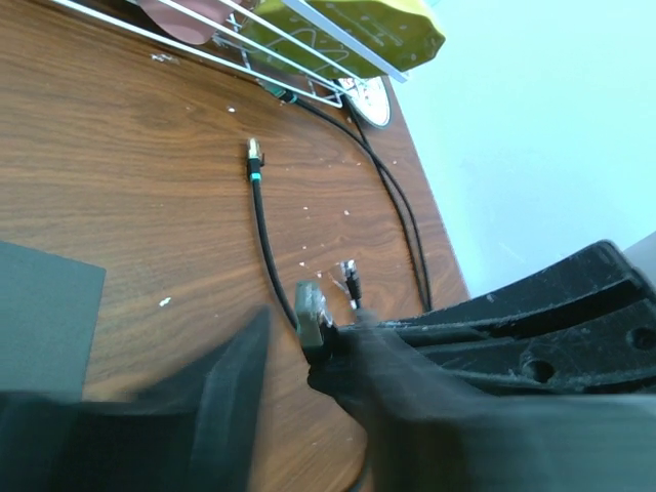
Q1. Does the switch fail to be farther from the lens than the plug?
A1. yes

Q2. If a tool sweeps the teal boot leftward in the camera image, does the teal boot get closer to the switch?
A2. yes

Q3. On a slide of this picture viewed from its printed side, which way from the plug is the teal boot, left or right?
A3. left

Q4. If depth keying removed only the more distant of the plug and the switch, would the switch stay in the picture?
A4. yes

Q5. If this photo were rotated 90 degrees counterclockwise, would the switch end up below or above the plug?
A5. below

Q6. Treated as a south-up map, would the teal boot lie to the south of the switch?
A6. yes

